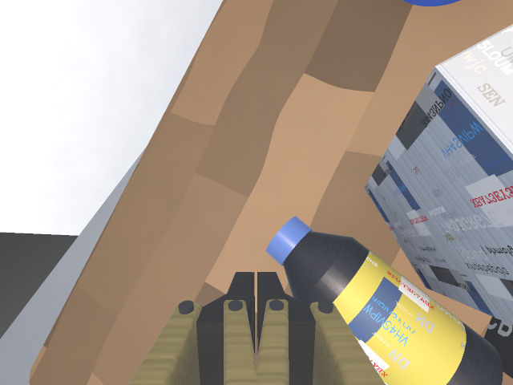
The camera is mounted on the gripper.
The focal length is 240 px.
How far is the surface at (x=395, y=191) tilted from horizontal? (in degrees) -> 90
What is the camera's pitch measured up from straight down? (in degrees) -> 21
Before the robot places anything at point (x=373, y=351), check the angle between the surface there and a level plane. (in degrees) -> 24
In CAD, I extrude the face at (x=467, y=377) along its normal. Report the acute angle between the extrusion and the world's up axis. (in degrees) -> 18
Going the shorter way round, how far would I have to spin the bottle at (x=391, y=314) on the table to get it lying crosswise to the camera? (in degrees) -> 41
